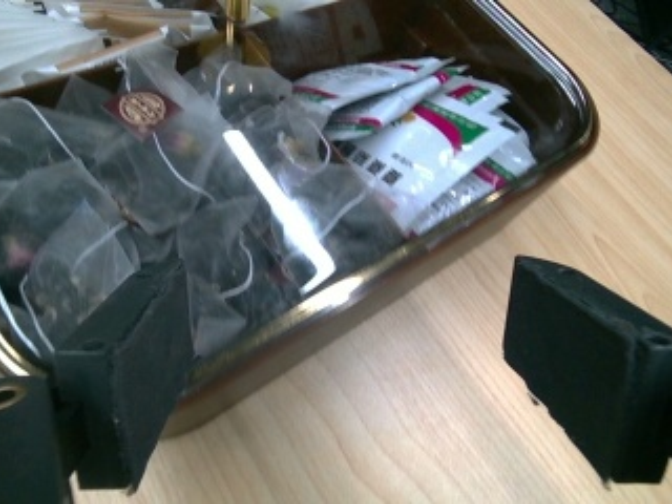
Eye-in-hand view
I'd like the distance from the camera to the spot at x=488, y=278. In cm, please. Maybe 23.2 cm.
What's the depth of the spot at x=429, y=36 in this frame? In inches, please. 10.4 in.
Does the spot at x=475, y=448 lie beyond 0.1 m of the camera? Yep.
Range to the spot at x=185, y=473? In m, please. 0.159 m.
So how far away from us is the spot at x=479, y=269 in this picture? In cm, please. About 23.2 cm from the camera.
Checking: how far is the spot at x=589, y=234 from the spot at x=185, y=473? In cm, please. Estimated: 23.9 cm.
